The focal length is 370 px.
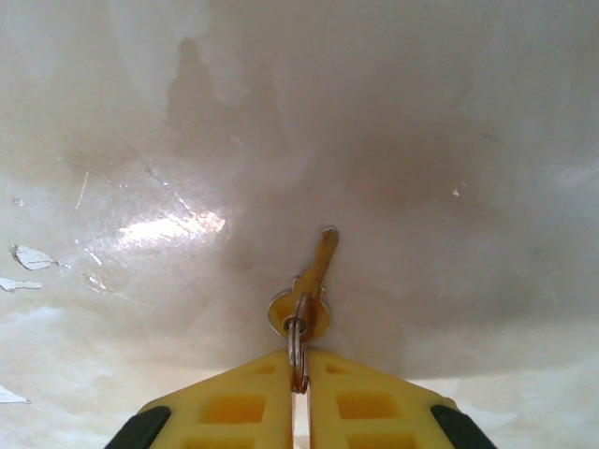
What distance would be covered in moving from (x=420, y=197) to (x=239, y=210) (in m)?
0.03

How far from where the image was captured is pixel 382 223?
71mm

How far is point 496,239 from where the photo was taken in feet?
0.23

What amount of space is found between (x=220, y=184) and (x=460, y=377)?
74 mm

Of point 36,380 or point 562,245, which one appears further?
point 36,380

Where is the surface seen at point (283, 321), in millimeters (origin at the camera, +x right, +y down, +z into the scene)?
(-4, 21, 84)

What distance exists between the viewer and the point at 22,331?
93 millimetres

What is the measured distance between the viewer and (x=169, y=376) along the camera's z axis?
0.10 m

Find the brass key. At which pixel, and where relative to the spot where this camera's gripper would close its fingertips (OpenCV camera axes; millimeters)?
[312,281], offset (2, -24, -15)

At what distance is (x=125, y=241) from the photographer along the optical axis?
0.08 m

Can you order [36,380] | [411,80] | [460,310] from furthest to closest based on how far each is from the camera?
[36,380] > [460,310] > [411,80]

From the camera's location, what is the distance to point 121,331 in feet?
0.30

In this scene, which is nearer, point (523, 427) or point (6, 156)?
point (6, 156)

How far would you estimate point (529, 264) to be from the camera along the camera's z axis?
73 millimetres

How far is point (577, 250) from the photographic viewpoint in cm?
7.1

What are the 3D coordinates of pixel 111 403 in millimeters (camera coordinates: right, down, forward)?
(-54, 51, 105)

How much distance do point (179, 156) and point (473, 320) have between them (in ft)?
0.23

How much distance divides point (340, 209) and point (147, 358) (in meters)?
0.07
